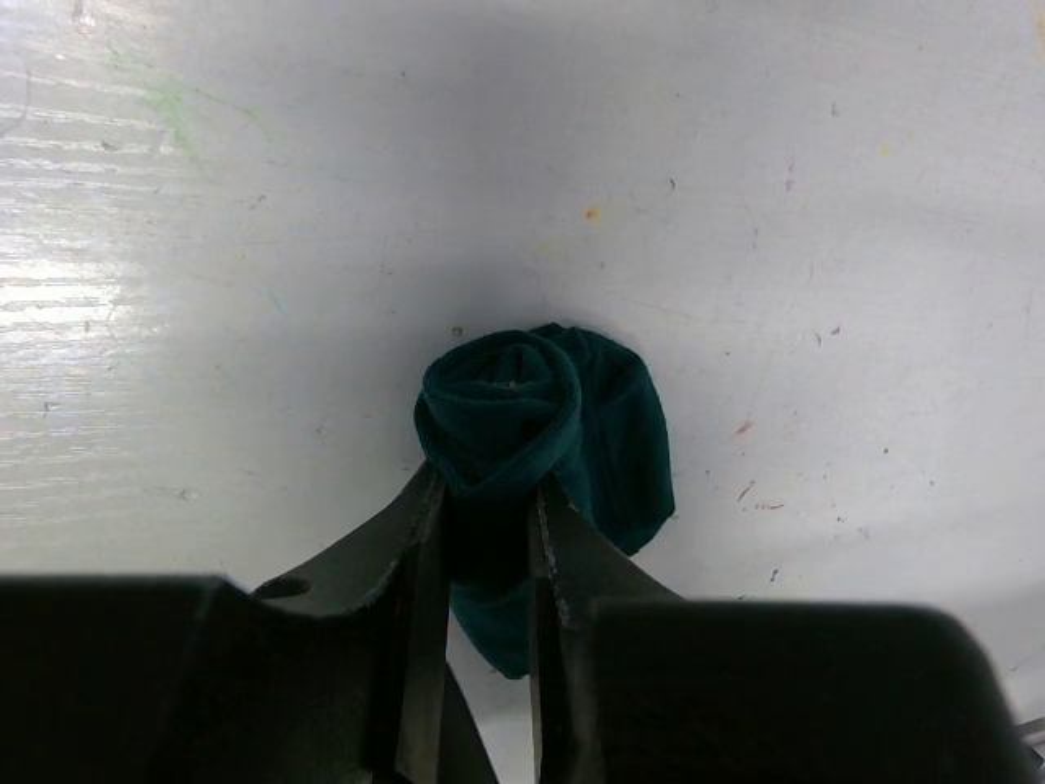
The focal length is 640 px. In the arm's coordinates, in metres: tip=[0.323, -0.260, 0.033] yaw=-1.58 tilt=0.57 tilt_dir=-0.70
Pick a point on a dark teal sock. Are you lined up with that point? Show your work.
Dark teal sock: pixel (516, 407)
Going straight down, the gripper lands at: (494, 472)
Gap right in the image ≈ 0.003 m
Gap up in the image ≈ 0.018 m
Image right, in the arm's axes = (cos(yaw), sin(yaw)) = (cos(-1.58), sin(-1.58)) = (-0.009, -1.000)
Image up, in the arm's axes = (-sin(yaw), cos(yaw)) = (1.000, -0.009)
Move = gap right * image right + gap up * image up = 0.003 * (-0.009, -1.000) + 0.018 * (1.000, -0.009) = (0.018, -0.003) m
Goal = tip + move = (0.323, -0.260) + (0.018, -0.003) = (0.341, -0.263) m
Distance to move = sqrt(0.018^2 + (-0.003)^2) = 0.018 m
Lined up (within 0.02 m)? 0.018 < 0.02, so yes
